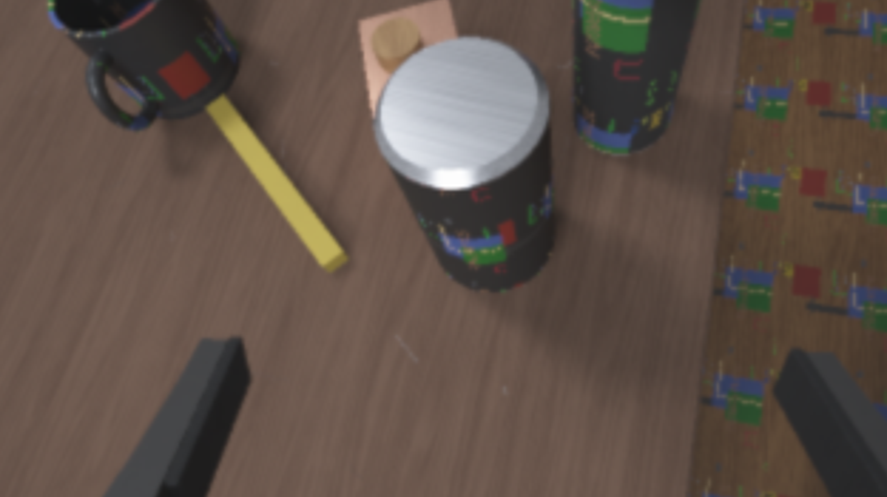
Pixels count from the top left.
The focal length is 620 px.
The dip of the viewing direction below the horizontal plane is 64°.
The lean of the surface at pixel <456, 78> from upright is 90°.
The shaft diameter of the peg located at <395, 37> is 2.5 cm.
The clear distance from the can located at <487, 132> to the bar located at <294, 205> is 5.0 cm.
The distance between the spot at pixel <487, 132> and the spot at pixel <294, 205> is 17.1 cm.
